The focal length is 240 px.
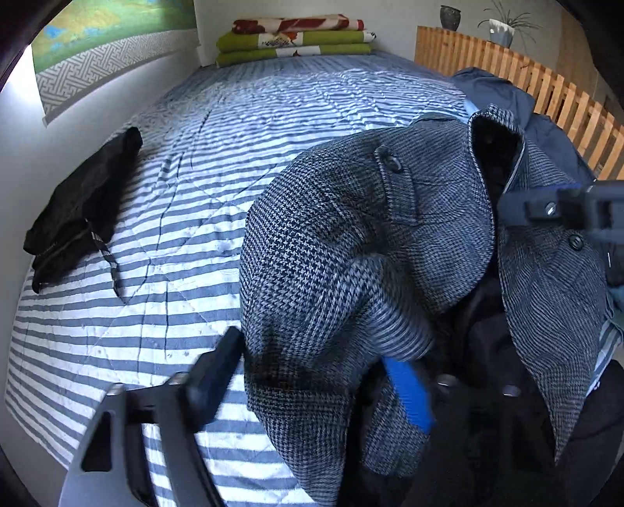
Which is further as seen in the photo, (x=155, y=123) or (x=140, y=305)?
(x=155, y=123)

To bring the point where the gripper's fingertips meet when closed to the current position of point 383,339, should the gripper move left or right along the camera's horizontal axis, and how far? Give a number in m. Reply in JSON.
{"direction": "right", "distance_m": 0.029}

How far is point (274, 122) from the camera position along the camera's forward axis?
0.360 metres

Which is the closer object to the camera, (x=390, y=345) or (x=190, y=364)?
(x=390, y=345)

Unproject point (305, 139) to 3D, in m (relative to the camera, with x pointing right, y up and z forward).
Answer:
(-0.011, 0.182, 0.315)

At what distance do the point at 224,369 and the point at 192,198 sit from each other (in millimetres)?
243

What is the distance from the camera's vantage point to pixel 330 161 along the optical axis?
127 mm

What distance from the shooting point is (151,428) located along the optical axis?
0.124m

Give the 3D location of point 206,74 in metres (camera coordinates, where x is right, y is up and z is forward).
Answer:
(-0.587, 1.046, 0.911)

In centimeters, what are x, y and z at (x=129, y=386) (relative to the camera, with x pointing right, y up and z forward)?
(-15.8, -10.4, 14.1)

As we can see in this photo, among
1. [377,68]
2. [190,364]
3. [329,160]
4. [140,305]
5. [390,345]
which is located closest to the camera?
[390,345]

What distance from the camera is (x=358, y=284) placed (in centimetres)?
9.0

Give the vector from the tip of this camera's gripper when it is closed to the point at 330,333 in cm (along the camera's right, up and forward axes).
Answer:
(0.7, 0.6, -3.4)

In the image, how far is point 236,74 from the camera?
0.747m

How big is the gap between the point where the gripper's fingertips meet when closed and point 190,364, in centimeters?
10.6

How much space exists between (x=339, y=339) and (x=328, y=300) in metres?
0.020

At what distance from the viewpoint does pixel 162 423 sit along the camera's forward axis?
0.149 feet

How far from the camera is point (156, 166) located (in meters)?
0.312

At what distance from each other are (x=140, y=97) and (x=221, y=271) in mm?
1012

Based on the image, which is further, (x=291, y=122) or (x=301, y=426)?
(x=291, y=122)

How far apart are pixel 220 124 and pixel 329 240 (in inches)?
16.59

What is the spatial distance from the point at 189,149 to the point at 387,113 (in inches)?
13.96

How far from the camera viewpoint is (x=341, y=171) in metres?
0.125

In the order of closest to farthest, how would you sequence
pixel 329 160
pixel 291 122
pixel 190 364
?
pixel 329 160 < pixel 190 364 < pixel 291 122

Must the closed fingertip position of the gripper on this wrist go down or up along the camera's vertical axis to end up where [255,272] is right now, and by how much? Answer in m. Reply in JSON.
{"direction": "up", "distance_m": 0.031}

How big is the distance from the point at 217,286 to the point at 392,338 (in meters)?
0.153

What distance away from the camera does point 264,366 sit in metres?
0.100
